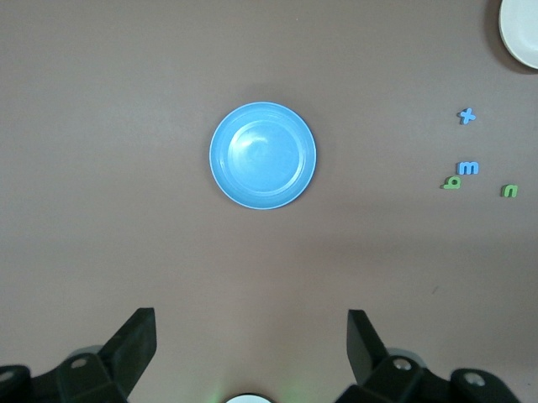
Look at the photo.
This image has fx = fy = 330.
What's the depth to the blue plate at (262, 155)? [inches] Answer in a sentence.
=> In this image, the depth of the blue plate at (262, 155) is roughly 24.8 inches.
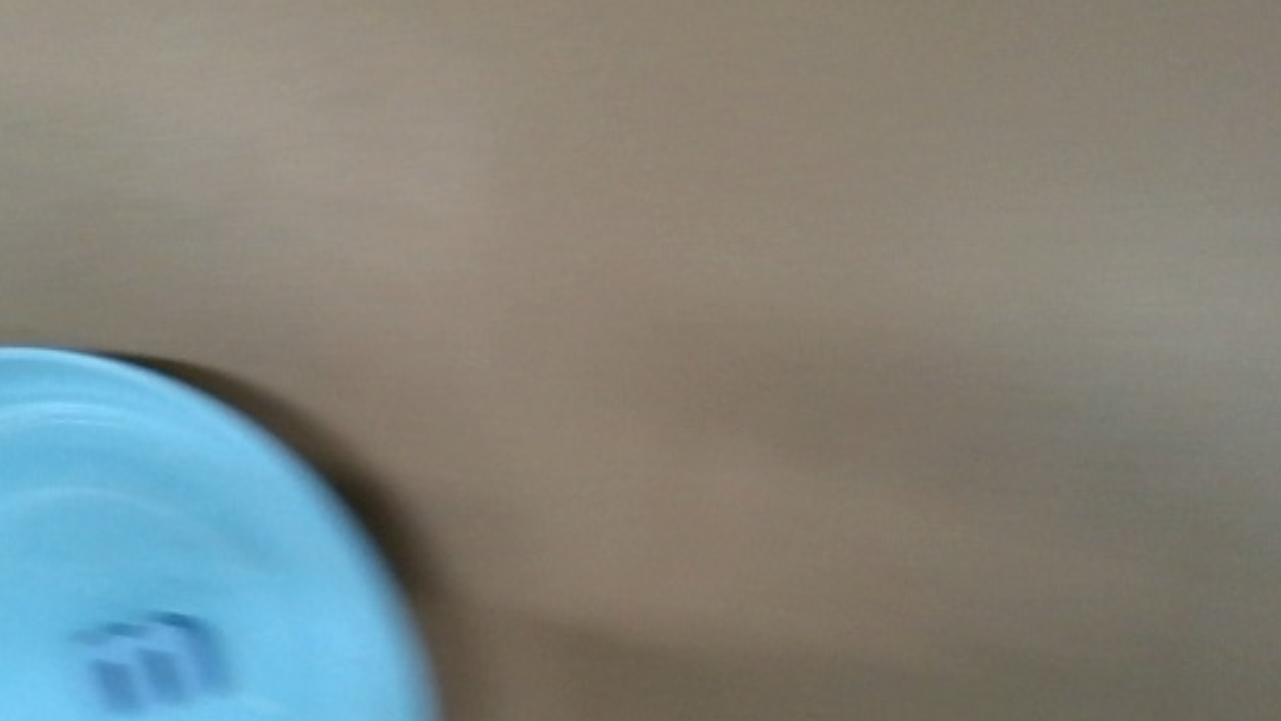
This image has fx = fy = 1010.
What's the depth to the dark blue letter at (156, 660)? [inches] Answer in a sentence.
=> In this image, the depth of the dark blue letter at (156, 660) is roughly 10.7 inches.
